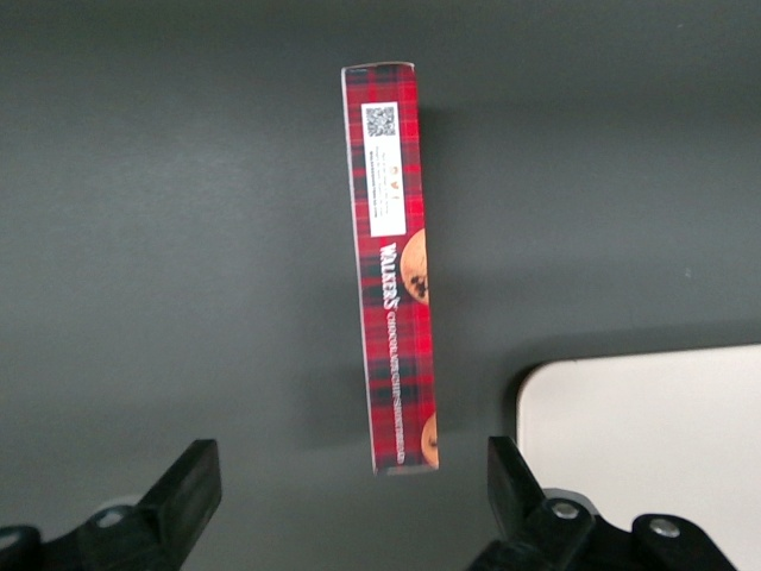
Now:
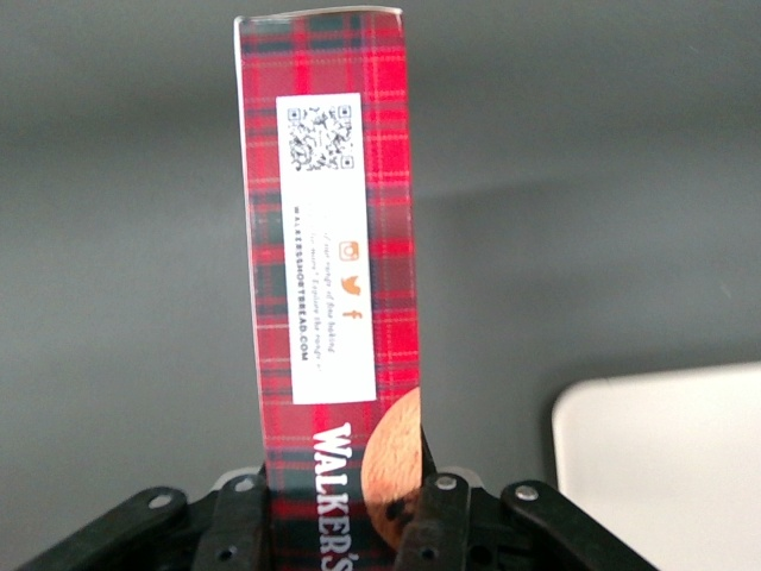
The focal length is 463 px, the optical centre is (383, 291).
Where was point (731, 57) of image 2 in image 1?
[694, 28]
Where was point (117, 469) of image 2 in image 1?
[20, 423]
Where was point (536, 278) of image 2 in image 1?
[502, 230]
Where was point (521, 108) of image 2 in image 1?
[500, 53]
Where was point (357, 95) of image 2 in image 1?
moved
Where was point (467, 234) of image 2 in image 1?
[438, 179]
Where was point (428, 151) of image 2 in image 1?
hidden
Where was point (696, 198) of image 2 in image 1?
[653, 162]
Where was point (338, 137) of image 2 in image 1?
moved
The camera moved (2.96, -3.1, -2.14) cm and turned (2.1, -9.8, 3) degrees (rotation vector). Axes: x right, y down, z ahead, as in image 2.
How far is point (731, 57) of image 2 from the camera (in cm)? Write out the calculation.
Match in image 1: (694, 28)
Lens distortion: small
With the camera's turn undone = (694, 28) rotated by (-2.1, 9.8, -3) degrees = (799, -5)
Parallax in x = 799 - 731 = 68 px
Pixels from centre = 799 - 383 = 416 px
Depth = (focal length * move right - pixels from centre * move ahead) / parallax = (463 * 2.96 - 416 * (-2.14)) / 68 = (1370.48 - (-890.24)) / 68 = 2260.72 / 68 = 33.2 cm
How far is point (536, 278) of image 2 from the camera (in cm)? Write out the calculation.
Match in image 1: (502, 230)
Lens distortion: small
With the camera's turn undone = (502, 230) rotated by (-2.1, 9.8, -3) degrees = (587, 235)
Parallax in x = 587 - 536 = 51 px
Pixels from centre = 587 - 383 = 204 px
Depth = (focal length * move right - pixels from centre * move ahead) / parallax = (463 * 2.96 - 204 * (-2.14)) / 51 = (1370.48 - (-436.56)) / 51 = 1807.04 / 51 = 35.4 cm
